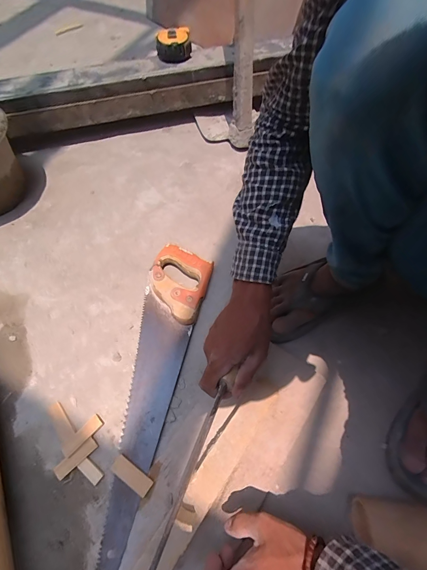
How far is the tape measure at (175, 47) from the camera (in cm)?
71.0
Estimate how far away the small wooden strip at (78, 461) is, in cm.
44.0
